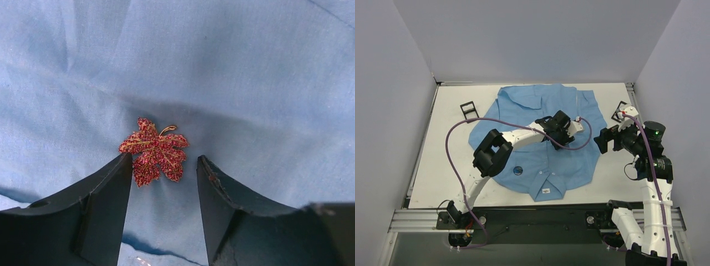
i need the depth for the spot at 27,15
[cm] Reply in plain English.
13.0 cm or so.

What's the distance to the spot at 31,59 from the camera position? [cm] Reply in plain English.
About 13.5 cm.

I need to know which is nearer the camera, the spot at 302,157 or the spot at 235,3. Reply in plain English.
The spot at 235,3 is closest.

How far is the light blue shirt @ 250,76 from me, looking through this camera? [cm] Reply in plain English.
Close to 13.2 cm.

